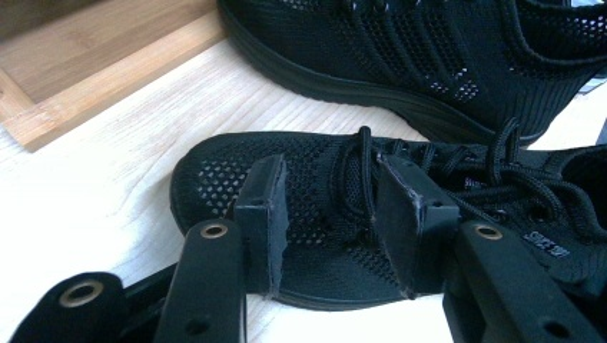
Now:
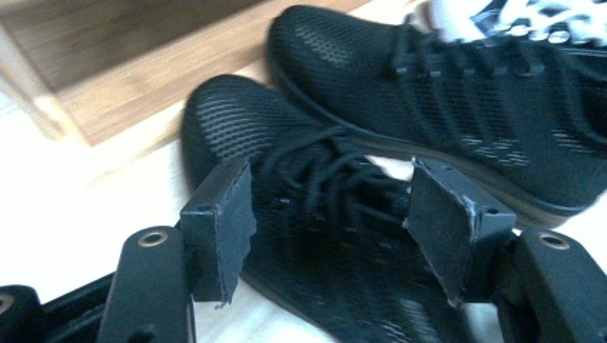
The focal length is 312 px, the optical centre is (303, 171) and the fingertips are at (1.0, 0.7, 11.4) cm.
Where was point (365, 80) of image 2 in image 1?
[320, 19]
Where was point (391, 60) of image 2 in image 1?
out of view
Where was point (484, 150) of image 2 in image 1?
[438, 84]
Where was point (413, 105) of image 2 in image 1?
[368, 41]
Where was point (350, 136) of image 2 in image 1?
[310, 83]
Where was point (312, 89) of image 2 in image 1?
[267, 33]
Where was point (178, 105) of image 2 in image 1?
[128, 60]
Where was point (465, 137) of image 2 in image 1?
[420, 72]
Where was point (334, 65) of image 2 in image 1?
[287, 5]
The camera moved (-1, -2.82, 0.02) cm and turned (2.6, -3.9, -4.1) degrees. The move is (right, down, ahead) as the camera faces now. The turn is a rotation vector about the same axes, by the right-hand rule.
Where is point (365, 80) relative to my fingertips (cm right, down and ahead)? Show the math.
Match in image 1: (320, 19)
Lens distortion: small
Without the rotation = (320, 19) rotated by (-2.6, 3.9, 4.1) degrees = (351, 37)
Parallax in y = 37 - 80 = -43 px
Pixels from centre = 37 - 171 = -134 px
Depth = (focal length · move down - pixels from centre · move ahead) / parallax = (312 · (-2.82) - (-134) · 0.02) / (-43) = (-879.84 - (-2.68)) / (-43) = -877.16 / (-43) = 20.4 cm
Right of the camera = (x - centre x) · depth / focal length = (365 - 303) · 20.4 / 312 = 4.1 cm
Down from the camera = (y - centre y) · depth / focal length = (80 - 171) · 20.4 / 312 = -5.9 cm
Offset = (right, down, depth) - fingertips = (4.1, -5.9, 20.4) - (1.0, 0.7, 11.4) = (3.1, -6.6, 9.0) cm
Would closing now pinch that exact spot? no
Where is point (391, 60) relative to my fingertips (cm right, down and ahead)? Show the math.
Match in image 1: out of view, so can't triangulate
Estimated depth ≈ 19.5 cm
Right of the camera = (x - centre x) · depth / focal length = (391 - 303) · 19.5 / 312 = 5.5 cm
Down from the camera = (y - centre y) · depth / focal length = (60 - 171) · 19.5 / 312 = -6.9 cm
Offset = (right, down, depth) - fingertips = (5.5, -6.9, 19.5) - (1.0, 0.7, 11.4) = (4.5, -7.6, 8.1) cm
Would closing now pinch that exact spot? no
